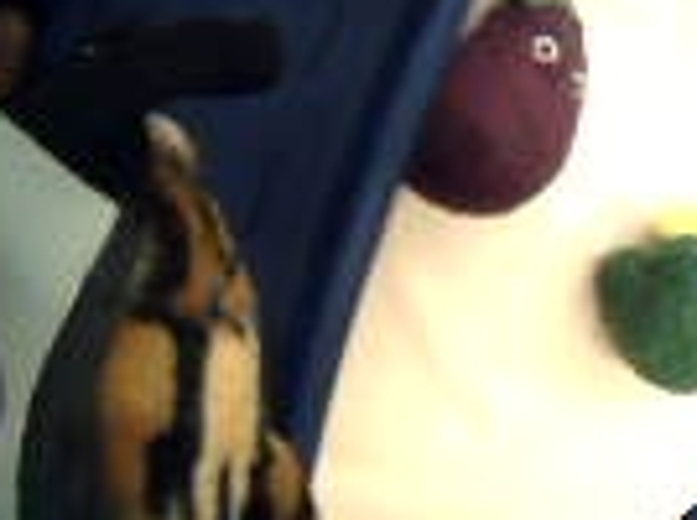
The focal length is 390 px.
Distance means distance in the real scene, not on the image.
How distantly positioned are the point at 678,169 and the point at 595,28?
0.476ft

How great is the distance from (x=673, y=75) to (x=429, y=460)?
0.383 meters

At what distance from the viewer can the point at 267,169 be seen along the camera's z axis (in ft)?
0.800

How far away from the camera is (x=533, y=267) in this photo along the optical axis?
264 mm

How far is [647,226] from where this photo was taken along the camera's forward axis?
255 millimetres

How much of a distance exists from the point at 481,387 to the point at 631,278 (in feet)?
0.471

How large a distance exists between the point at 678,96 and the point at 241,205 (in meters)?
0.352

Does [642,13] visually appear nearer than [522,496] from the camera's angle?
Yes

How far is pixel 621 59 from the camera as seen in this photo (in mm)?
228

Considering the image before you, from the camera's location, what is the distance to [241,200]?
248 millimetres

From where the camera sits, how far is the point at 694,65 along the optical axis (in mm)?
223

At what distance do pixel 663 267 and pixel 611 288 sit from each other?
4.6cm

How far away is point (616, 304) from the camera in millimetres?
252

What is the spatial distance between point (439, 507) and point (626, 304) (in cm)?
22.7

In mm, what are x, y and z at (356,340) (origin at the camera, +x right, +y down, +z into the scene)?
(4, 54, 274)

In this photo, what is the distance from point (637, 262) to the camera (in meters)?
0.241

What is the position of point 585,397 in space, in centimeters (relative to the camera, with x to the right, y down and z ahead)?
(18.9, 12.6, 28.5)

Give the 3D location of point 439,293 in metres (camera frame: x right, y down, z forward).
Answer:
(0.060, 0.024, 0.266)

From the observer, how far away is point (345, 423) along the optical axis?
28.4cm
